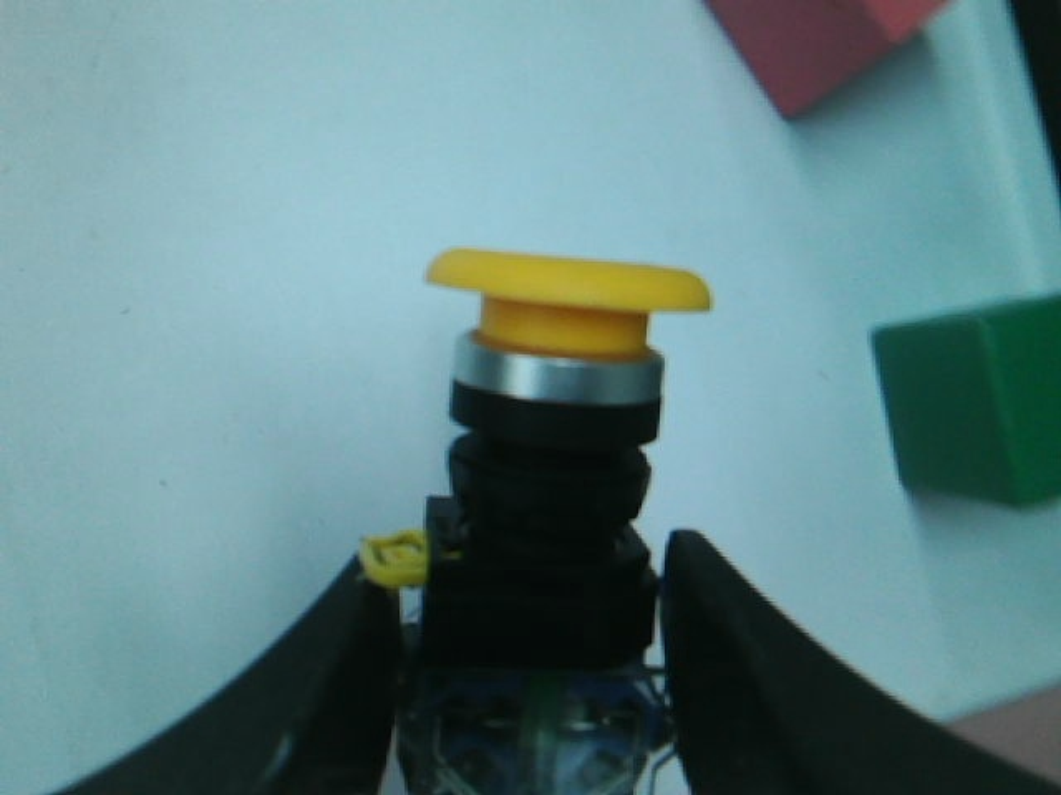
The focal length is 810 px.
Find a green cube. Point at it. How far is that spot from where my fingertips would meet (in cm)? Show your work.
Where the fingertips would meet: at (541, 600), depth ≈ 11.7 cm
Green cube: at (970, 380), depth ≈ 20.3 cm
Forward = object depth − fingertip depth = 20.3 − 11.7 = 8.6 cm
Right of the fingertips ≈ 10.7 cm
Down from the fingertips ≈ -3.2 cm
Total distance = √(forward² + right² + down²) = √(8.6² + 10.7² + (-3.2)²) = 14.1 cm
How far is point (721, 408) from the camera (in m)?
0.214
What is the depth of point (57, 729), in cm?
18.2
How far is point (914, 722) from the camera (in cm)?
7.0
